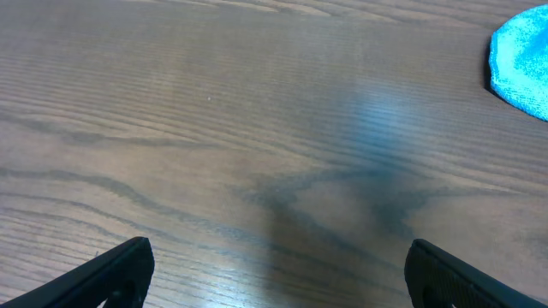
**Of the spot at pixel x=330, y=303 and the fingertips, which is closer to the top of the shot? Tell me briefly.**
The fingertips are nearer the top of the shot than the spot at pixel x=330, y=303.

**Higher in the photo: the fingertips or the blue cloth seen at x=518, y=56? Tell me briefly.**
In the photo, the blue cloth seen at x=518, y=56 appears higher than the fingertips.

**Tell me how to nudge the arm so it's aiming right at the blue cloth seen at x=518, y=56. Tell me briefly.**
Approximately 22.1 centimetres right and 4.2 centimetres up.

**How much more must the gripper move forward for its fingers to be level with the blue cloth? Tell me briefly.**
Roughly 19.5 centimetres.

